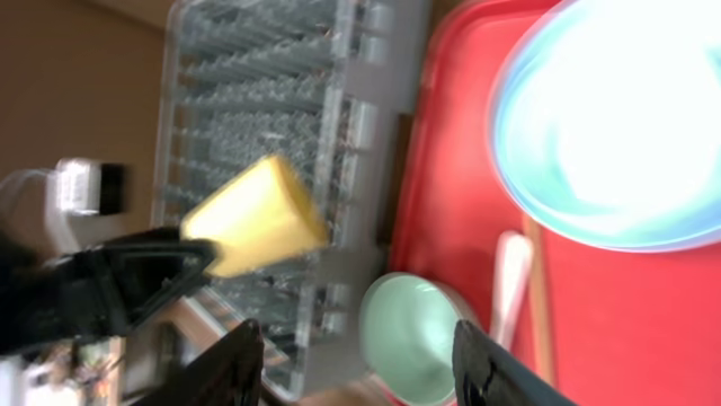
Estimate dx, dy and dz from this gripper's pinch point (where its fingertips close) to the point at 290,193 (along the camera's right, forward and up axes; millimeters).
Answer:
(-49, 175, 41)

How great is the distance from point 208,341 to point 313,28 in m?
0.623

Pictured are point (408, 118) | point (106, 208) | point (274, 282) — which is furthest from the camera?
point (274, 282)

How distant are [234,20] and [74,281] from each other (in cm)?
42.9

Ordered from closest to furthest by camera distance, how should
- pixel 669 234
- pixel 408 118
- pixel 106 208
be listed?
pixel 669 234, pixel 106 208, pixel 408 118

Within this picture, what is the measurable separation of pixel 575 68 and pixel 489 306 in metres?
0.208

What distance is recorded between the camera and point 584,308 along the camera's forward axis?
27.6cm

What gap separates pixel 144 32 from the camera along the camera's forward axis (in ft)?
2.557

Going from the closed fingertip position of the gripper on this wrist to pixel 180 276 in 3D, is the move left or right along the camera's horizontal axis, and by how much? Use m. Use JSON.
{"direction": "left", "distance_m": 0.126}

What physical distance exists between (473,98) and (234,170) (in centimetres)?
43.1

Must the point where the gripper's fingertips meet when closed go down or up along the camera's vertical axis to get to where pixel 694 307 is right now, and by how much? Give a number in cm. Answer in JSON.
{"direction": "down", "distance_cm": 3.3}

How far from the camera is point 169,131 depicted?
2.174 feet

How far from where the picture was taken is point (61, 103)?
0.720 m

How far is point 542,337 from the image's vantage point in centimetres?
29.6

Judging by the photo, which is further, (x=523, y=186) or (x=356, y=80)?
(x=356, y=80)

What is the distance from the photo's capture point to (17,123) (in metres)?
0.684

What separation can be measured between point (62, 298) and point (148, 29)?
73.1 cm

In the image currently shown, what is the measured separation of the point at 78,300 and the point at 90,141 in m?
0.655

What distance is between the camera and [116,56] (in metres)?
0.761

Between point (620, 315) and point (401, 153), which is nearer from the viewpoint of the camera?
point (620, 315)

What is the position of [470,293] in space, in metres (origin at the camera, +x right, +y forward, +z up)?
(0.106, 0.343, -0.086)

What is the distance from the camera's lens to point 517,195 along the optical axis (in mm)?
295

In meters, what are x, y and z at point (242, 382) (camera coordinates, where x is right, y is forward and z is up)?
(-0.025, 0.079, -0.039)

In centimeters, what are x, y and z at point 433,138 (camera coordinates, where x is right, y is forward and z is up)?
(7.8, 37.4, 6.5)

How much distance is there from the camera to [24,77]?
680mm

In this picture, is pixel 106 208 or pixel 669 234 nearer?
pixel 669 234

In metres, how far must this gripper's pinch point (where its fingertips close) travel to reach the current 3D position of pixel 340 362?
0.334
